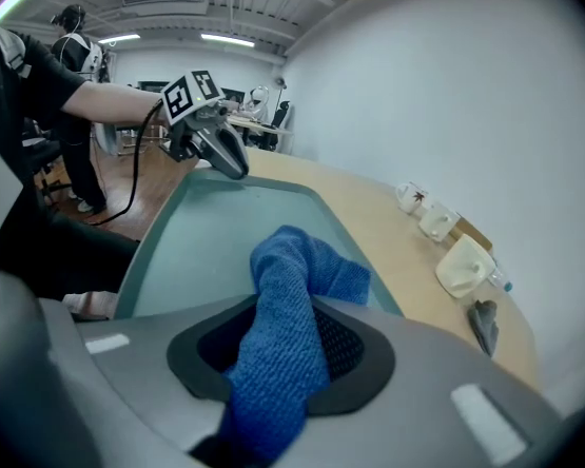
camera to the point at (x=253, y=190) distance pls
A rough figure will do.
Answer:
It's about 27 centimeters away.
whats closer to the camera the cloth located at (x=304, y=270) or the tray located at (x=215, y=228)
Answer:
That's the cloth.
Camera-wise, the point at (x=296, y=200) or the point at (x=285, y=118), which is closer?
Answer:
It looks like the point at (x=296, y=200) is nearer.
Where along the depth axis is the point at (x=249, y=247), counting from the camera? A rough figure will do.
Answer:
Roughly 17 centimeters from the viewpoint.
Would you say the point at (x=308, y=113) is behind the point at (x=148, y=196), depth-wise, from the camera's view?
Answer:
Yep.
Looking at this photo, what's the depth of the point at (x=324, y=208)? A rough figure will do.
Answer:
Maybe 28 centimeters.
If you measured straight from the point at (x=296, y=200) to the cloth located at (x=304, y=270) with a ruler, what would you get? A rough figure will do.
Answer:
The distance is about 19 centimeters.
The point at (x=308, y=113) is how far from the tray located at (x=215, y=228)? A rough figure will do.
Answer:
Estimated: 241 centimeters.
